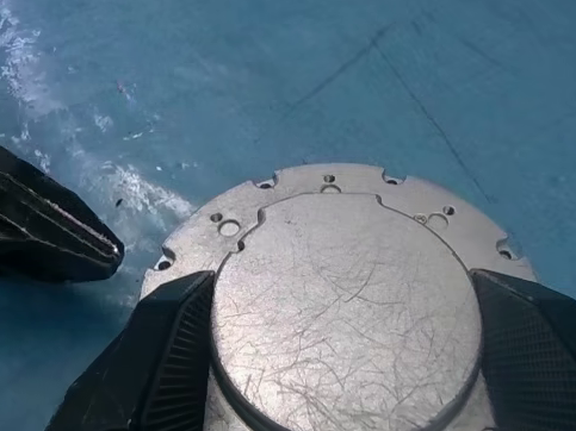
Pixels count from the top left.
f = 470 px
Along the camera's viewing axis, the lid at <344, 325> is 3.7 inches out.
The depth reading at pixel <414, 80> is 8.0 inches.
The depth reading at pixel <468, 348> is 3.6 inches.
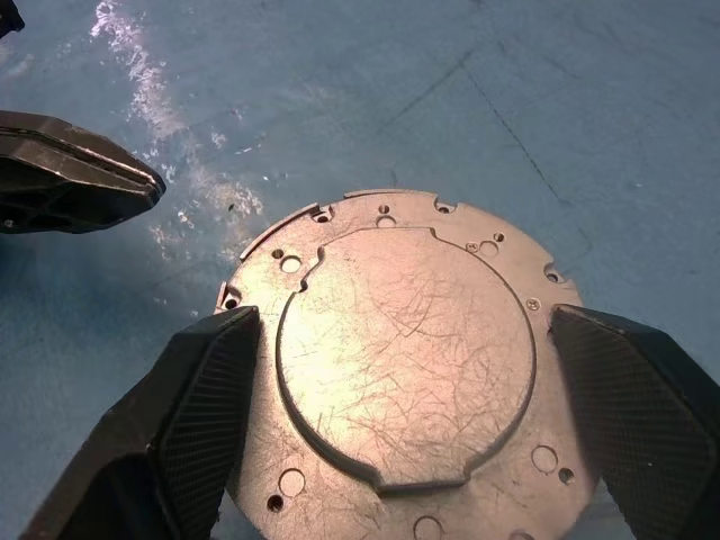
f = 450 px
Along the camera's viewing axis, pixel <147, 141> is 7.6 inches out.
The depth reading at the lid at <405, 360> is 3.7 inches.
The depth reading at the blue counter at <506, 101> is 7.9 inches.
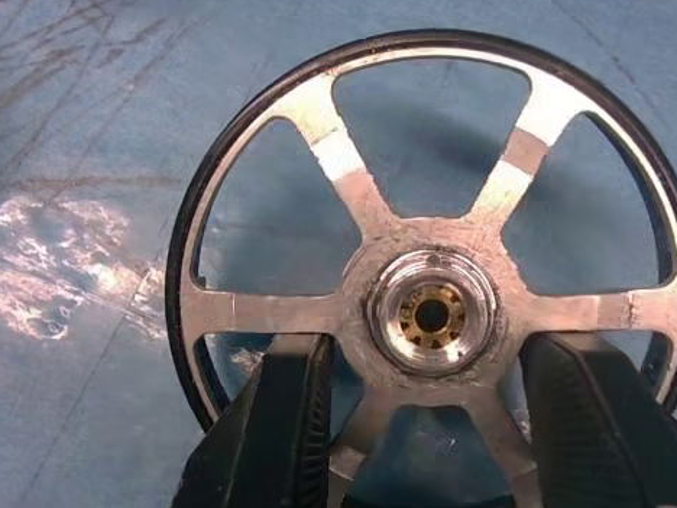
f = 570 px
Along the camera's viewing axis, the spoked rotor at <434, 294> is 3.4 inches out.
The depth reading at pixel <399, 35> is 3.4 inches.
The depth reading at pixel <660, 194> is 3.5 inches.
